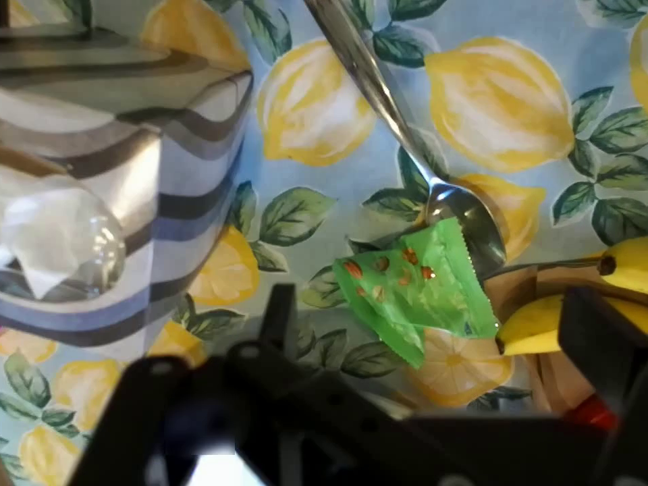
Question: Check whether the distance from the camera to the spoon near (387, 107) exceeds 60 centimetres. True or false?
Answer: false

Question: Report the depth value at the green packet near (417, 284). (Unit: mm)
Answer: I'd say 305 millimetres.

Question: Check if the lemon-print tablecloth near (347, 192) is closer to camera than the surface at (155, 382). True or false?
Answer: false

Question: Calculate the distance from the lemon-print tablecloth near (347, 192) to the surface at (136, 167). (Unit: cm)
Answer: About 15.4 centimetres apart.

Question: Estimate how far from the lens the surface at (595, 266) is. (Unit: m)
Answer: Looks like 0.305 metres.

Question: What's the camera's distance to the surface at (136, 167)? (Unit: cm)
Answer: Roughly 18.1 centimetres from the viewpoint.

